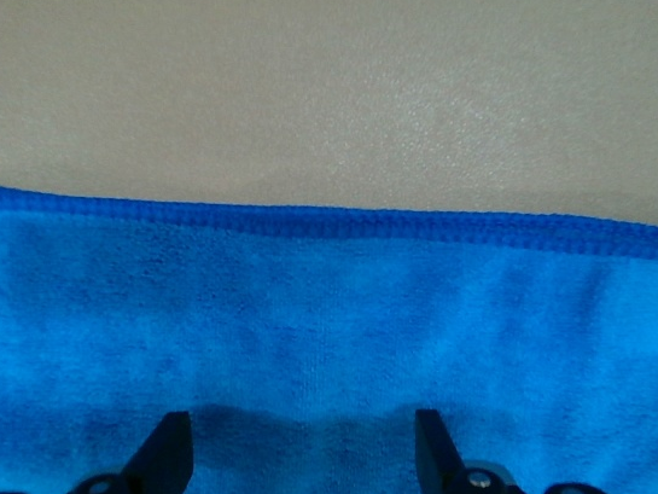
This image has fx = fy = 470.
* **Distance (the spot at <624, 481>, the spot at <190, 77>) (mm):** 189
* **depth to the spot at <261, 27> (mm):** 140
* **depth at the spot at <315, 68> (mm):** 141
